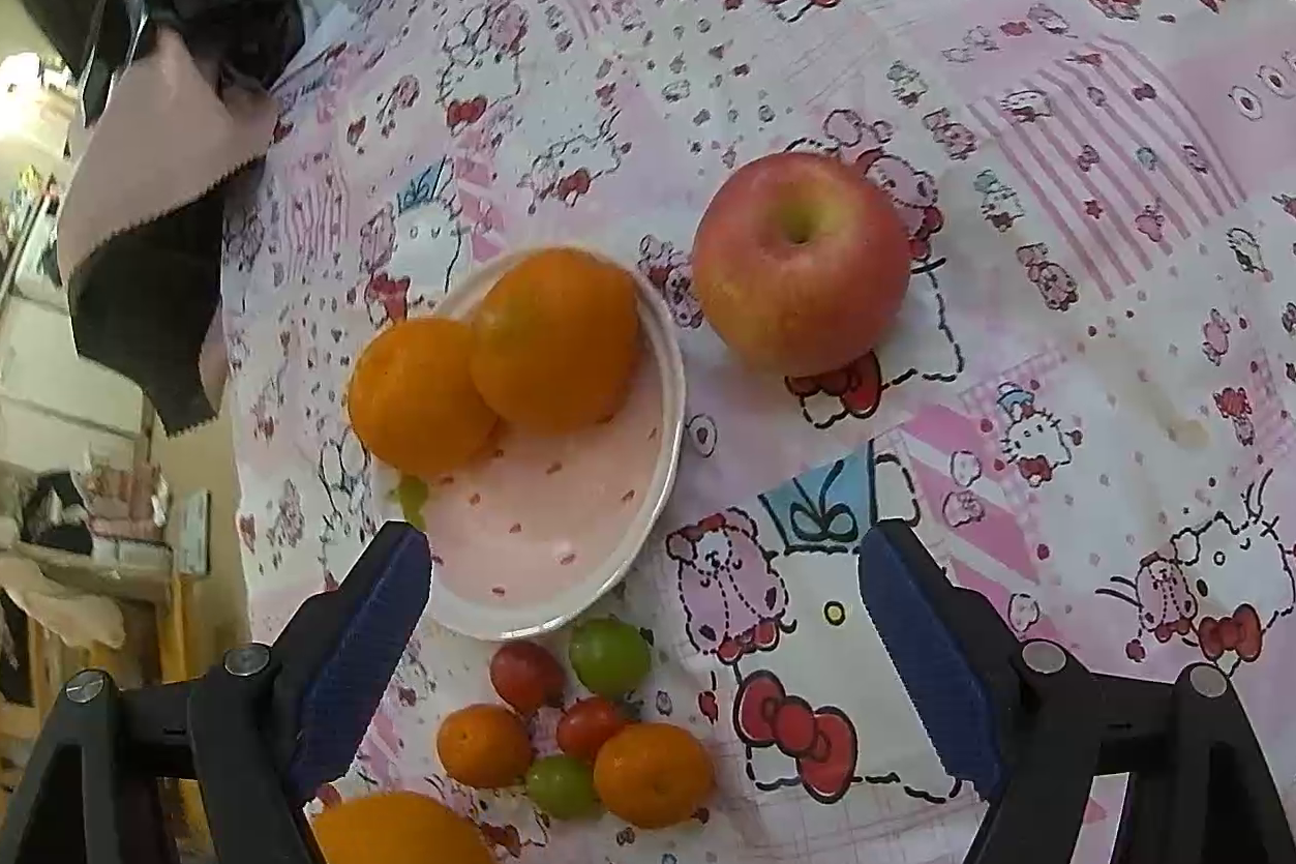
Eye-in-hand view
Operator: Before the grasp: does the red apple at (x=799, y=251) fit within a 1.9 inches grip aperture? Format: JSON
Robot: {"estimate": false}
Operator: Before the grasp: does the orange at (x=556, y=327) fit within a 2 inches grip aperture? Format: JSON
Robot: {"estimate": false}
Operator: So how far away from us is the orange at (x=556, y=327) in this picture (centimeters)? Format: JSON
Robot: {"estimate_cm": 25.4}
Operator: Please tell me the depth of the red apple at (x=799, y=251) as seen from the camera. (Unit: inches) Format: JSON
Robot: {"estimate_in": 8.2}
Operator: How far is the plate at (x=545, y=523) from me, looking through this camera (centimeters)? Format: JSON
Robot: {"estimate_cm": 30.0}
